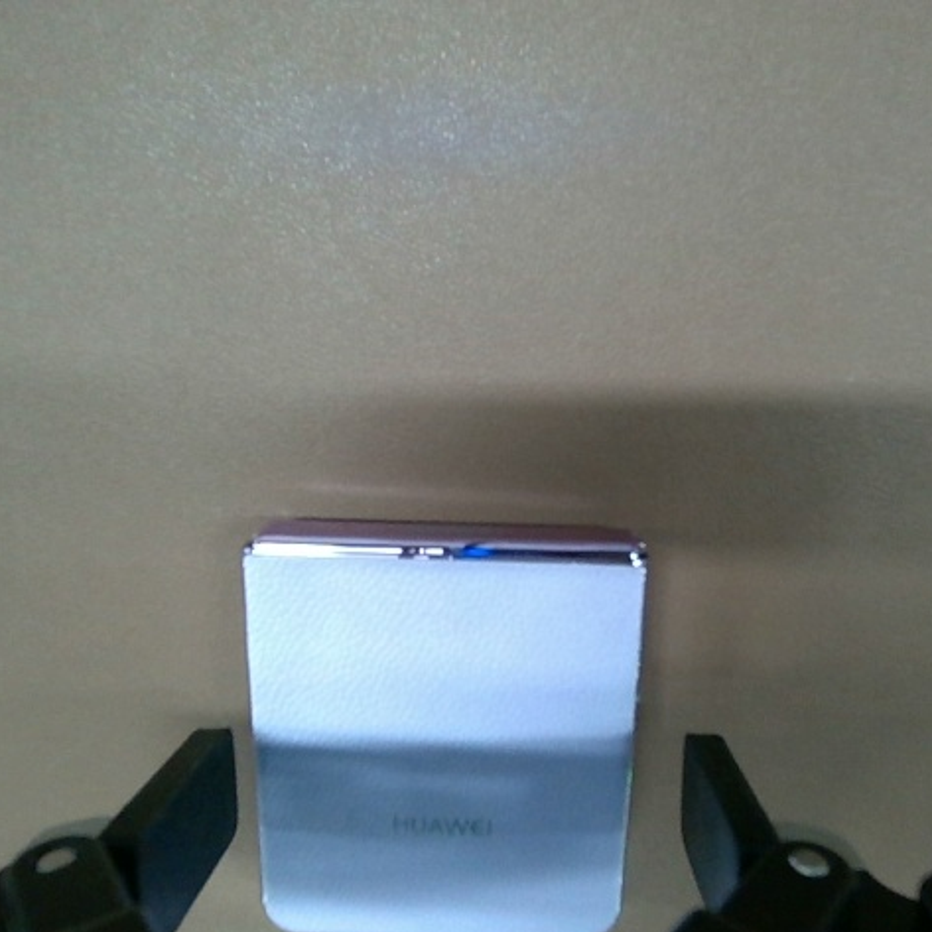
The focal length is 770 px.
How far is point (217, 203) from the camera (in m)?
0.14
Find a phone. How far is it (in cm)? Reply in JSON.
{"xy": [444, 670], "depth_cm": 13.9}
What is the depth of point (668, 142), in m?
0.14
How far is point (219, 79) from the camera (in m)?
0.14
